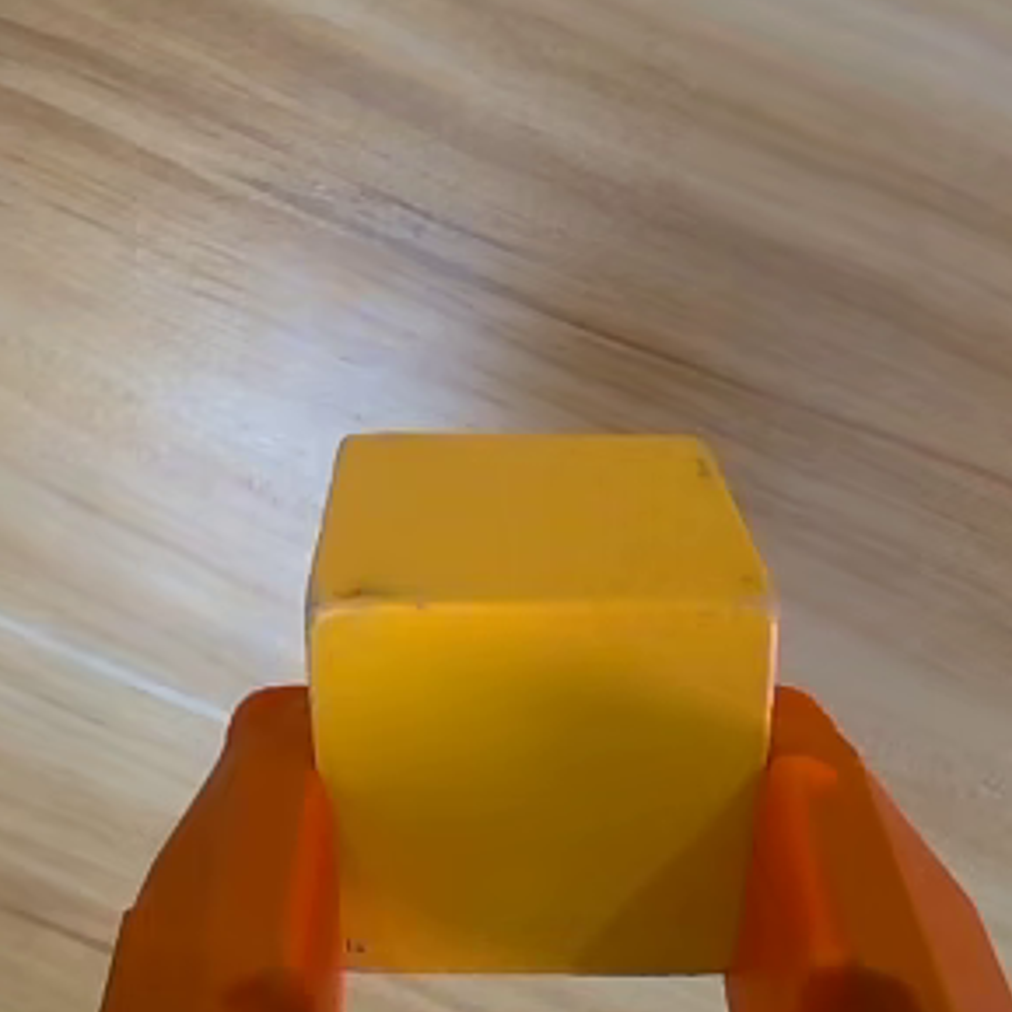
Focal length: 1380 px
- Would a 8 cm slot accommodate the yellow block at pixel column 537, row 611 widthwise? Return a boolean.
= true
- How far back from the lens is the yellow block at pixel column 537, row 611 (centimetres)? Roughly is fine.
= 12
